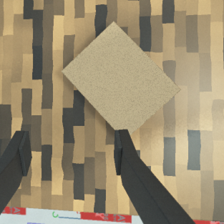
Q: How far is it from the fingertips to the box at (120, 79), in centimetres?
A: The box at (120, 79) is 12.5 cm away.
